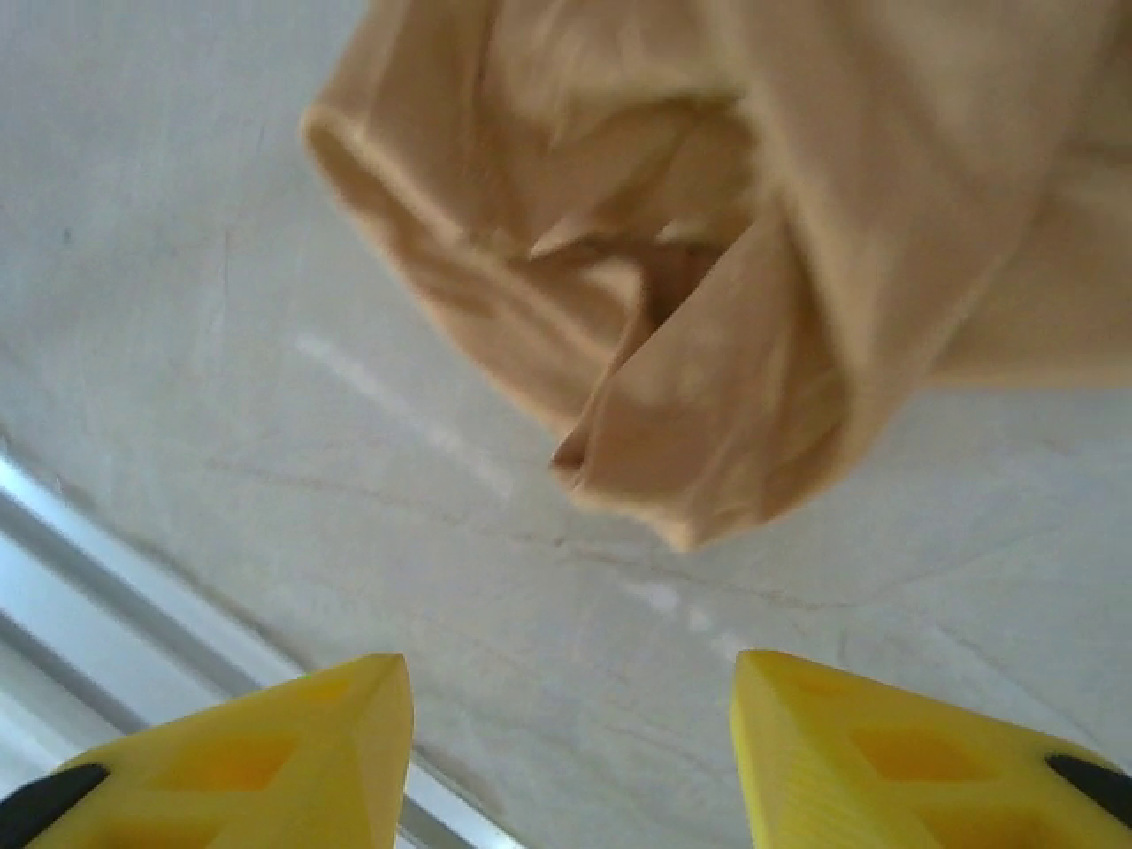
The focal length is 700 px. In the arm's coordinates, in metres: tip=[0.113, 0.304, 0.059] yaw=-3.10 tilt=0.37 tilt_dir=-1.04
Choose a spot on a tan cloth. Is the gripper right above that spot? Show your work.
Tan cloth: at (710, 225)
Where the gripper would land: (610, 567)
Error right in the image ≈ 0.019 m
Error up in the image ≈ 0.065 m
Image right, in the arm's axes = (cos(yaw), sin(yaw)) = (cos(-3.10), sin(-3.10)) = (-0.999, -0.042)
Image up, in the arm's axes = (-sin(yaw), cos(yaw)) = (0.042, -0.999)
Move = error right * image right + error up * image up = 0.019 * (-0.999, -0.042) + 0.065 * (0.042, -0.999) = (-0.016, -0.066) m
Target = tip + move = (0.113, 0.304) + (-0.016, -0.066) = (0.097, 0.238) m
Length of the move = sqrt((-0.016)^2 + (-0.066)^2) = 0.068 m
Lined up (within 0.02 m)? 0.068 >= 0.02, so no
